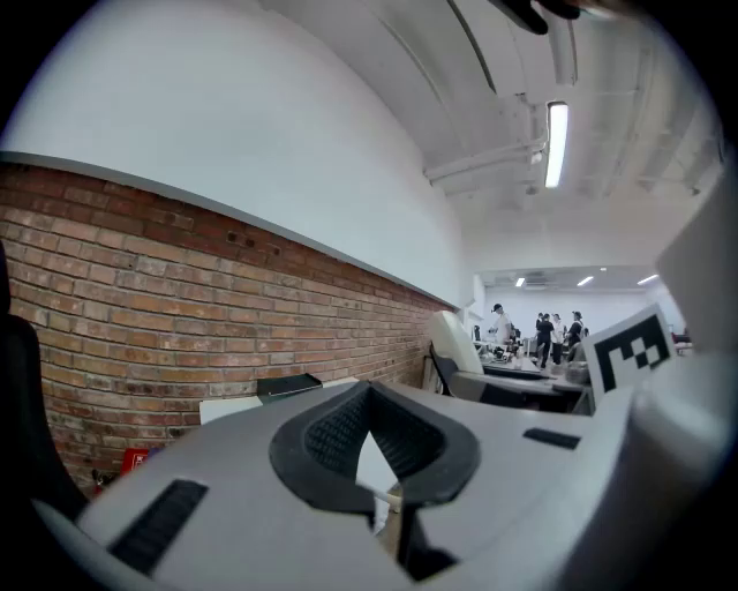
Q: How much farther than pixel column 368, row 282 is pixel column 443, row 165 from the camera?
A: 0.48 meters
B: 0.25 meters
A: A
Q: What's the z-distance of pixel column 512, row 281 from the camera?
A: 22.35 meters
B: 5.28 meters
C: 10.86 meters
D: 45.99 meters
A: B
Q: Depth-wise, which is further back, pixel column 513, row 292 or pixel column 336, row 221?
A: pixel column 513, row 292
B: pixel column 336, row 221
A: A
